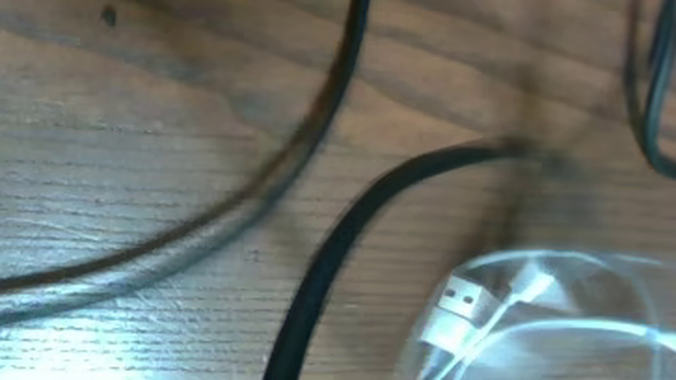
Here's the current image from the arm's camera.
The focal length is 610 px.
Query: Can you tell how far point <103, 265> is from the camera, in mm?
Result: 166 millimeters.
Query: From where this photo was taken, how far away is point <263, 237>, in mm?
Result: 183 millimeters.
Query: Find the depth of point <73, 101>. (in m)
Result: 0.152 meters.
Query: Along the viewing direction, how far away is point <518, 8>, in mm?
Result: 197 millimeters.
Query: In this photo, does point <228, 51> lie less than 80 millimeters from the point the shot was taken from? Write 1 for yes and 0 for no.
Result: 0
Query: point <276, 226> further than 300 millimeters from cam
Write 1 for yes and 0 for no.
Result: 0
